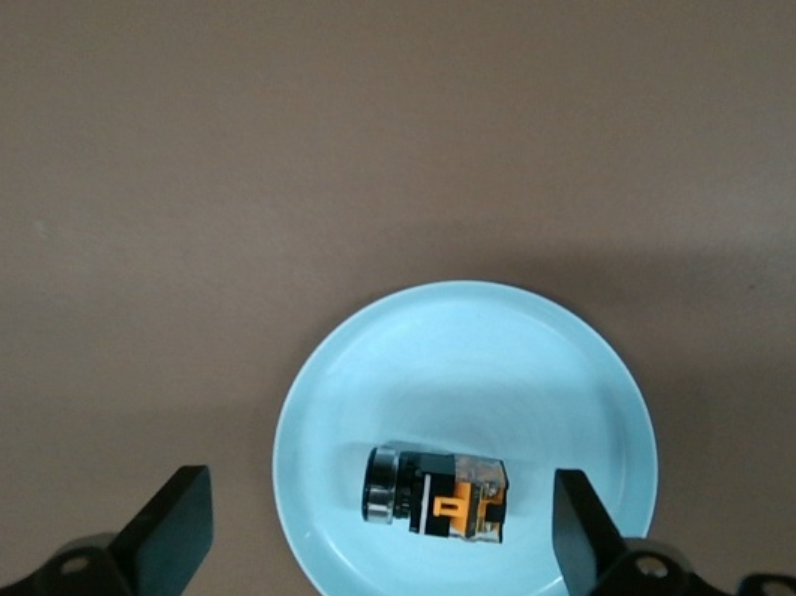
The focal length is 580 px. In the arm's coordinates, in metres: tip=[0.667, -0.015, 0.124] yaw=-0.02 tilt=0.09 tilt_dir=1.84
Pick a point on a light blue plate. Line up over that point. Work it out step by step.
Light blue plate: pixel (384, 381)
Where the gripper would land: (406, 403)
Error right in the picture ≈ -0.010 m
Error up in the picture ≈ 0.012 m
Picture right, in the arm's axes = (cos(yaw), sin(yaw)) = (cos(-0.02), sin(-0.02)) = (1.000, -0.020)
Picture up, in the arm's axes = (-sin(yaw), cos(yaw)) = (0.020, 1.000)
Move = error right × picture right + error up × picture up = -0.010 × (1.000, -0.020) + 0.012 × (0.020, 1.000) = (-0.010, 0.012) m
New position = tip + move = (0.667, -0.015) + (-0.010, 0.012) = (0.657, -0.003) m
Distance to move = √((-0.010)² + 0.012²) = 0.016 m
Already lined up (within 0.02 m)? 0.016 < 0.02, so yes
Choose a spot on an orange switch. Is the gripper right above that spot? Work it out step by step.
Orange switch: pixel (435, 493)
Where the gripper would land: (406, 403)
Error right in the picture ≈ 0.015 m
Error up in the picture ≈ -0.036 m
Picture right, in the arm's axes = (cos(yaw), sin(yaw)) = (cos(-0.02), sin(-0.02)) = (1.000, -0.020)
Picture up, in the arm's axes = (-sin(yaw), cos(yaw)) = (0.020, 1.000)
Move = error right × picture right + error up × picture up = 0.015 × (1.000, -0.020) + (-0.036) × (0.020, 1.000) = (0.014, -0.036) m
New position = tip + move = (0.667, -0.015) + (0.014, -0.036) = (0.681, -0.051) m
Distance to move = √(0.014² + (-0.036)²) = 0.039 m
Lined up (within 0.02 m)? 0.039 ≥ 0.02, so no
